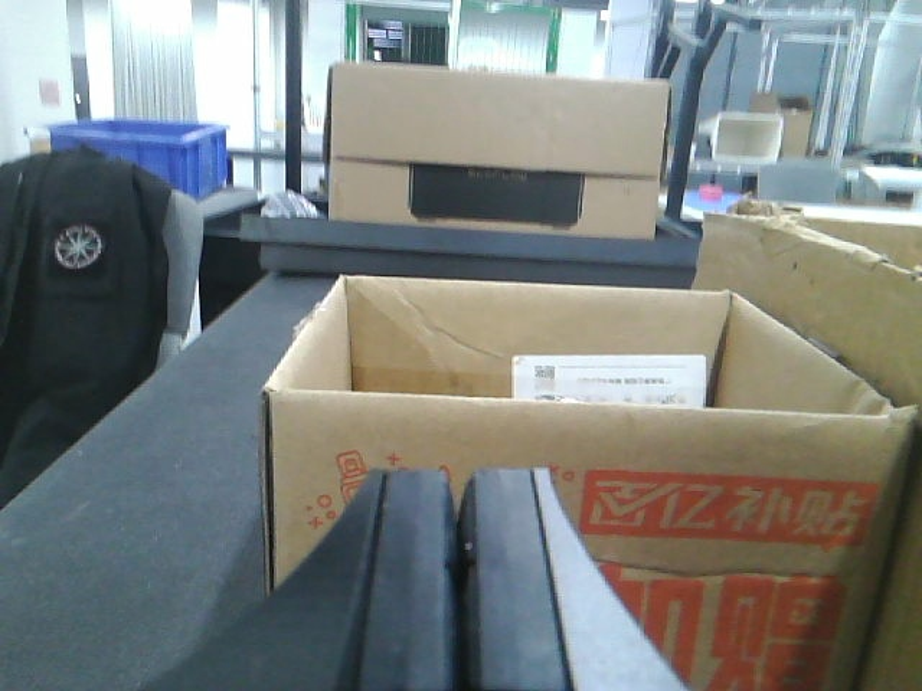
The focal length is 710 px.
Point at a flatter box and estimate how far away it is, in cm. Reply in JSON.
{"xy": [735, 517], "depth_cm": 23.4}
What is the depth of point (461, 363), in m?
0.374
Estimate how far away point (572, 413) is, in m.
0.229
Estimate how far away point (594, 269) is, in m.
0.991
